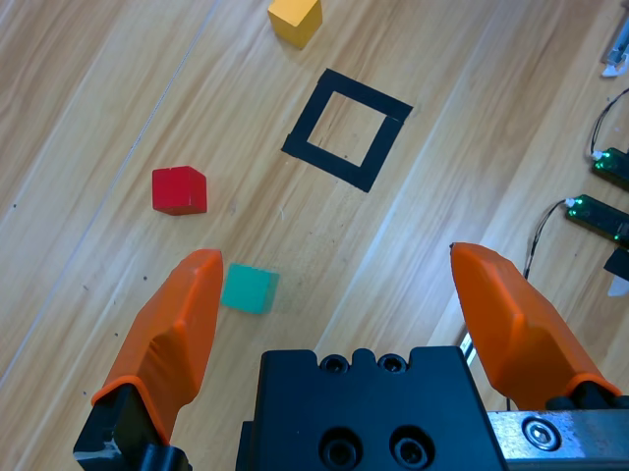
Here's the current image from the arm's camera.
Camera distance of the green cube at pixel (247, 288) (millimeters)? approximately 355 millimeters
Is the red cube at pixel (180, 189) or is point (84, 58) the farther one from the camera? point (84, 58)
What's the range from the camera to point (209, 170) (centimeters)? approximately 41.8 centimeters
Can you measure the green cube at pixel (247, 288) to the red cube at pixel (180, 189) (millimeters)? approximately 118 millimeters
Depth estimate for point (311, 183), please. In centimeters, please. approximately 40.1 centimeters
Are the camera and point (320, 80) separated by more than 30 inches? no
